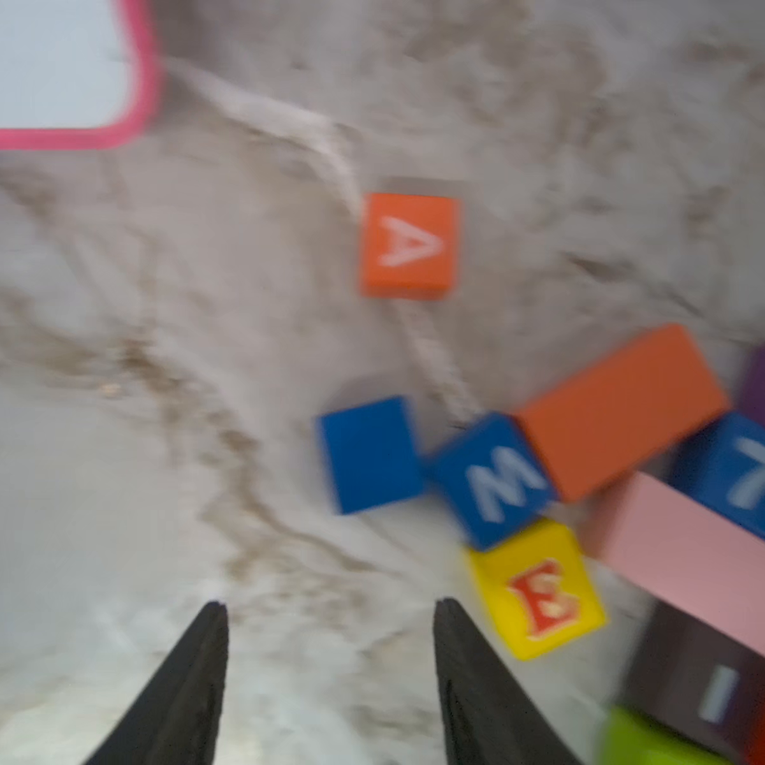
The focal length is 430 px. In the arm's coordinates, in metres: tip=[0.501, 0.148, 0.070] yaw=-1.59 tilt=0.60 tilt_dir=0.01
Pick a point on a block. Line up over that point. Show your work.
Block: at (408, 246)
Going straight down, the gripper lands at: (337, 563)
Gap right in the picture ≈ 0.022 m
Gap up in the picture ≈ 0.095 m
Picture right, in the arm's axes = (cos(yaw), sin(yaw)) = (cos(-1.59), sin(-1.59)) = (-0.019, -1.000)
Picture up, in the arm's axes = (-sin(yaw), cos(yaw)) = (1.000, -0.019)
Move = gap right × picture right + gap up × picture up = 0.022 × (-0.019, -1.000) + 0.095 × (1.000, -0.019) = (0.095, -0.024) m
New position = tip + move = (0.501, 0.148) + (0.095, -0.024) = (0.596, 0.124) m
Length of the move = √(0.095² + (-0.024)²) = 0.098 m
Already lined up (within 0.02 m)? 0.098 ≥ 0.02, so no
